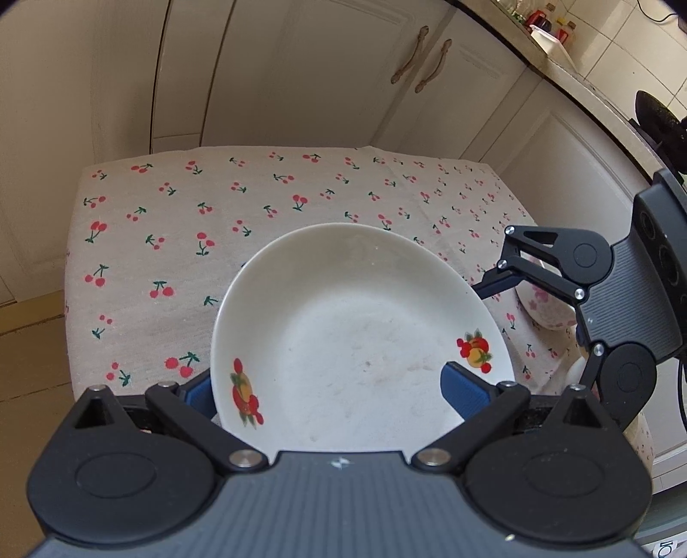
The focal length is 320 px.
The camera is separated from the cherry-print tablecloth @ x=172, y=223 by 184 mm.
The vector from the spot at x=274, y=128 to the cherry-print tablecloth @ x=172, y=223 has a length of 412 mm.
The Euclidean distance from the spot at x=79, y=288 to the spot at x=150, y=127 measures 376 mm.
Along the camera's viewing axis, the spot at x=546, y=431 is 62 mm out.
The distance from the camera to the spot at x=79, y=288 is 138 mm.
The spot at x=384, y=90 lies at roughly 544 mm from the camera.
